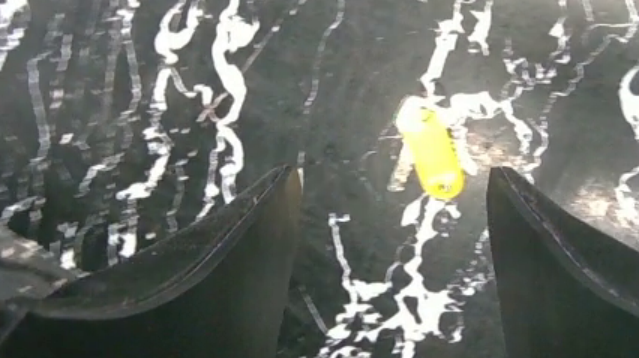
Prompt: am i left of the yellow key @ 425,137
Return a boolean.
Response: True

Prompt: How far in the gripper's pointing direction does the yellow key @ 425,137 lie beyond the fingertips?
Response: Along the gripper's pointing direction, the yellow key @ 425,137 lies ahead of the fingertips by 10.3 cm.

